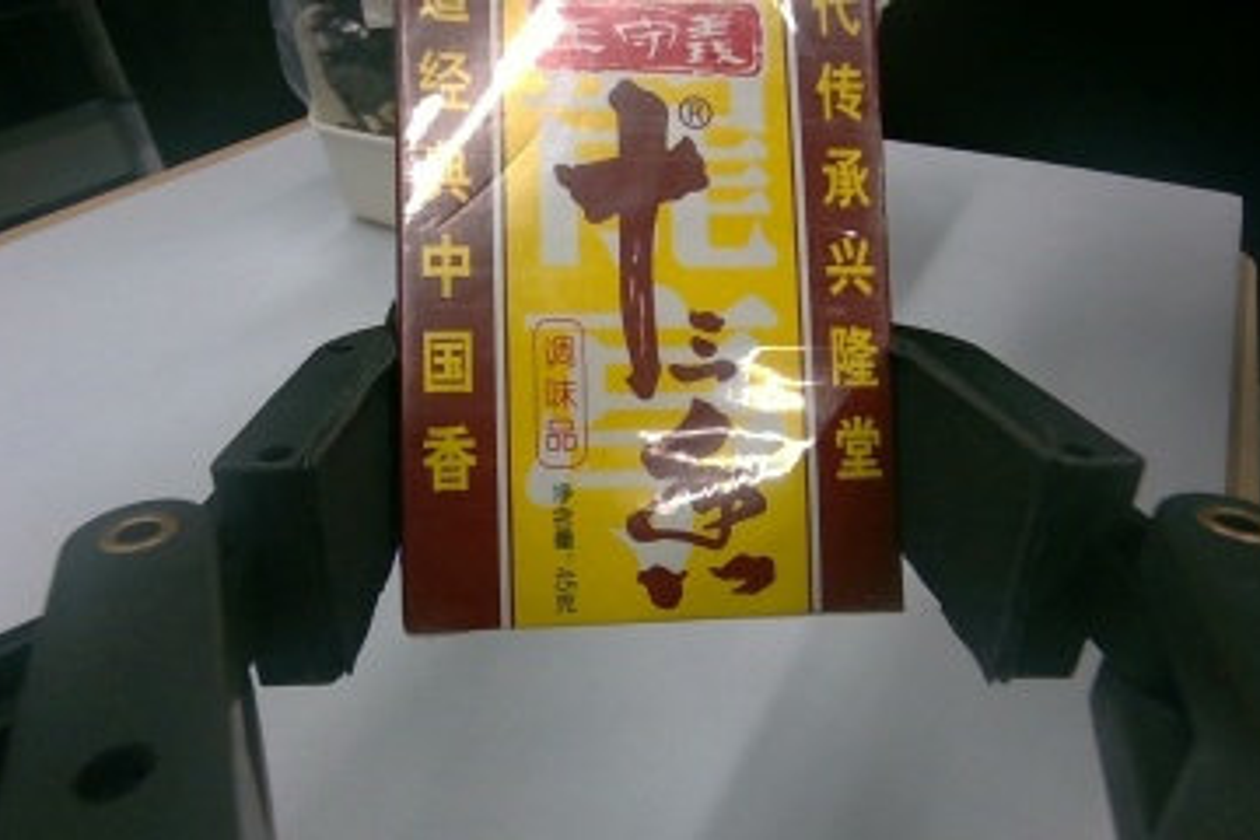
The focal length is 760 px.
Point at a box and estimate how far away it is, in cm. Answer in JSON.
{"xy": [649, 460], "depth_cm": 8.1}
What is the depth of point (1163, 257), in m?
0.320
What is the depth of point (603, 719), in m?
0.169
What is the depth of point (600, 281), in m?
0.086
